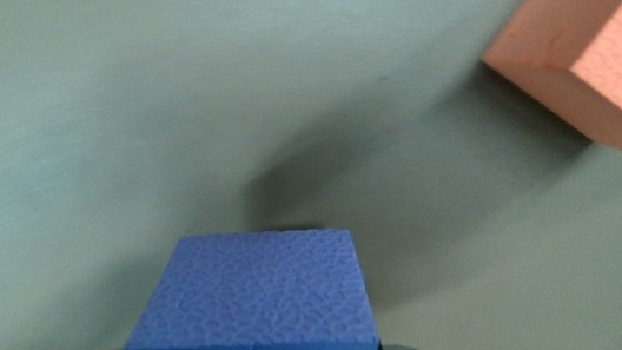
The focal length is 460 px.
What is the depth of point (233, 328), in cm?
10.8
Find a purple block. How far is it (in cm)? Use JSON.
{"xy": [253, 335], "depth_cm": 10.6}
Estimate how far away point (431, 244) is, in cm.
19.1
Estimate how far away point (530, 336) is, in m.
0.203
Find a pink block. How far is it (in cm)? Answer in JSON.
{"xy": [583, 44], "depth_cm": 11.5}
